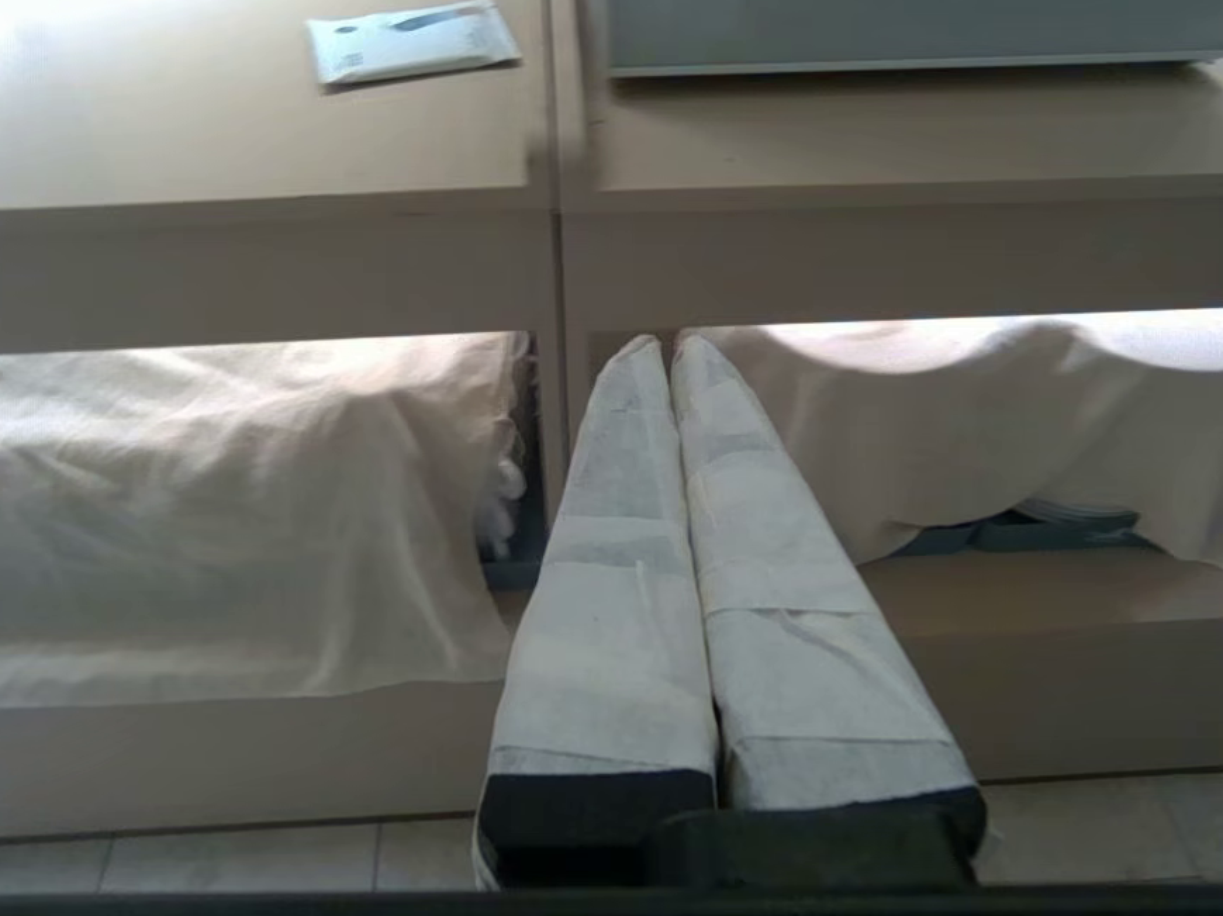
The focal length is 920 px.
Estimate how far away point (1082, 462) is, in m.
0.804
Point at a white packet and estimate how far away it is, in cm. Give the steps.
Pixel: (391, 45)
Endpoints: (314, 54), (506, 30)
Apparent size = √((506 - 314)² + (54 - 30)²) = 193 px
Physical size ≈ 12.0 cm
Distance = focal length × physical size / apparent size = 920 × 12.0 / 193 = 57.2 cm
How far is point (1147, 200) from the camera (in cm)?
49.1
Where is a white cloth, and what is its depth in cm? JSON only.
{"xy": [159, 524], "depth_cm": 78.5}
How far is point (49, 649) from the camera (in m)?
0.819
